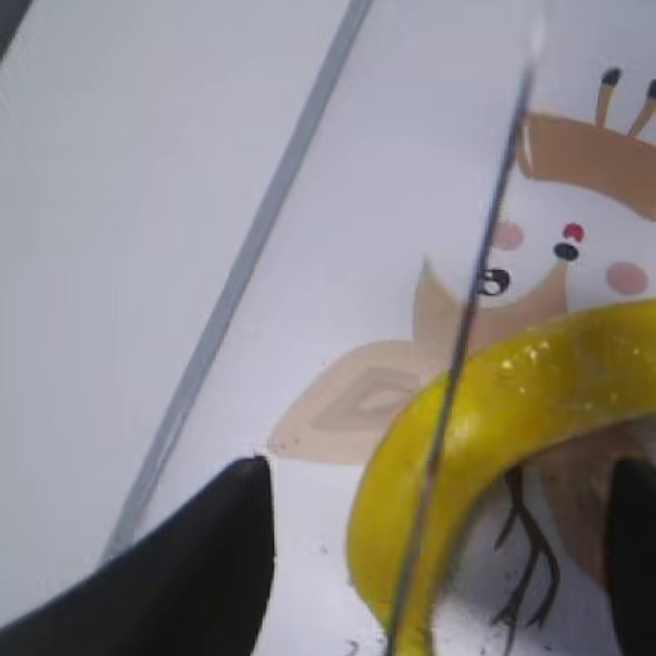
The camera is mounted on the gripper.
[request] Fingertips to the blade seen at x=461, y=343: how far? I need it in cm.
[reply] 12.1
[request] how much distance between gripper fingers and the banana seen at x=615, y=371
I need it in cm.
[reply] 9.4
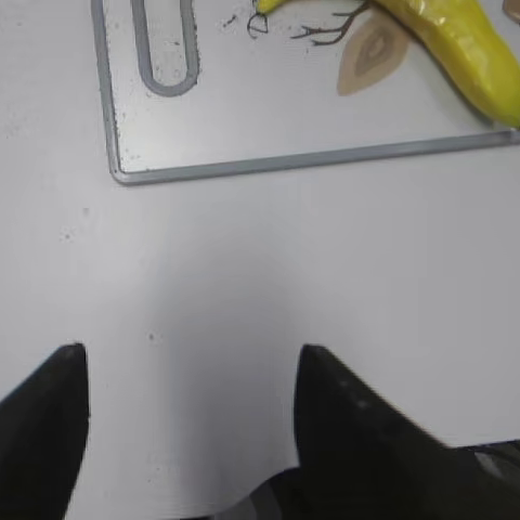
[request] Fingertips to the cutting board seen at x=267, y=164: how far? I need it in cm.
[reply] 25.6
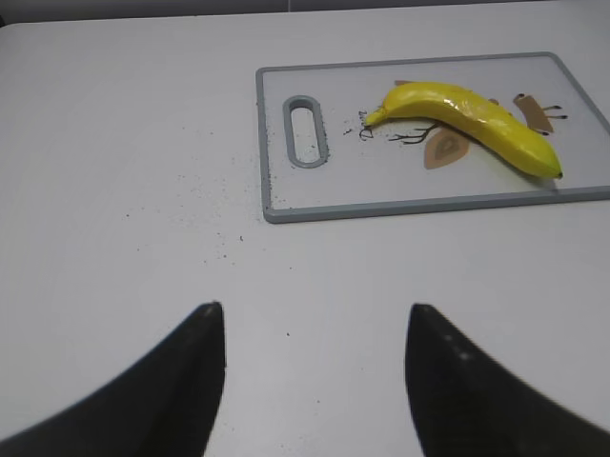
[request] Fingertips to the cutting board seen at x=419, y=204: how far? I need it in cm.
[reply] 31.6
